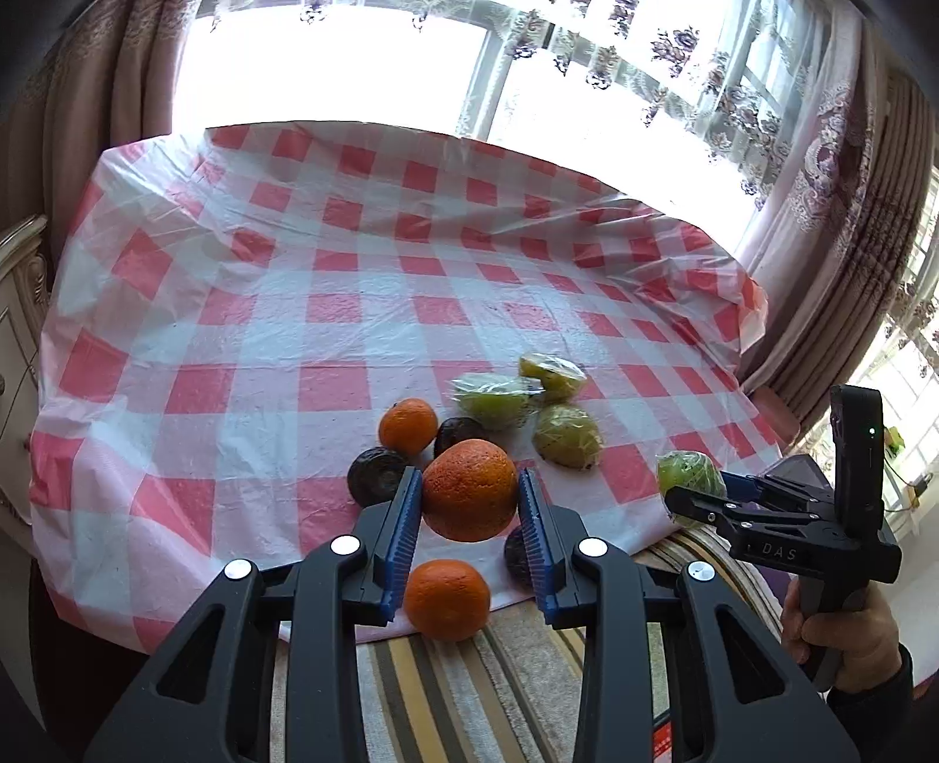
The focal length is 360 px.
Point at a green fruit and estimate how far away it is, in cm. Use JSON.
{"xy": [565, 438], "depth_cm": 26.7}
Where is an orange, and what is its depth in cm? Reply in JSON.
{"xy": [445, 594], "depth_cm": 14.9}
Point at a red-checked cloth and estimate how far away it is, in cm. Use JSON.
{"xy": [256, 287], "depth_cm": 33.4}
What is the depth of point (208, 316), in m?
0.281
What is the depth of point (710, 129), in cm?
66.8
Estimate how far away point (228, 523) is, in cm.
17.0
